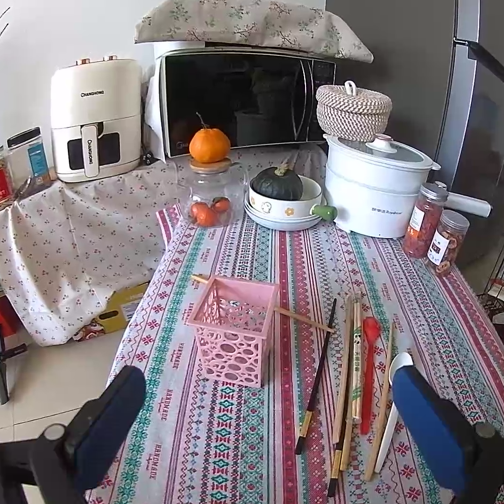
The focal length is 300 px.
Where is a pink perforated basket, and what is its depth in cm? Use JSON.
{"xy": [235, 331], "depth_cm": 26.3}
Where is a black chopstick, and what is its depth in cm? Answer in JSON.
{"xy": [318, 374], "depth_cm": 33.9}
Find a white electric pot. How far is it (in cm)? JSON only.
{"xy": [377, 194], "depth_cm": 51.1}
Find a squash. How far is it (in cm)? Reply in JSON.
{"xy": [276, 183], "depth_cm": 54.6}
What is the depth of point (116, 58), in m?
0.476
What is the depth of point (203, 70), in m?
0.497
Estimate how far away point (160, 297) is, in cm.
43.0
